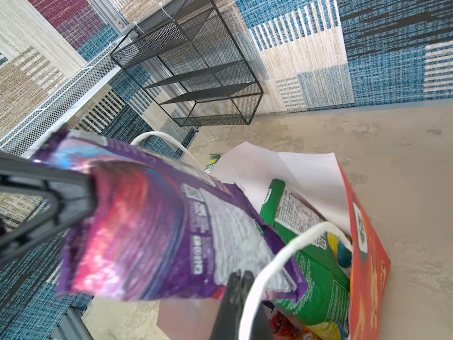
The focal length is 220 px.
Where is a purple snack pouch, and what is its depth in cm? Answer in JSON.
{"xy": [170, 232], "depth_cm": 10.3}
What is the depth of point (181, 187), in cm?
12.3
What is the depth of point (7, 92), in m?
0.55
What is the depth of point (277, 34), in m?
0.55
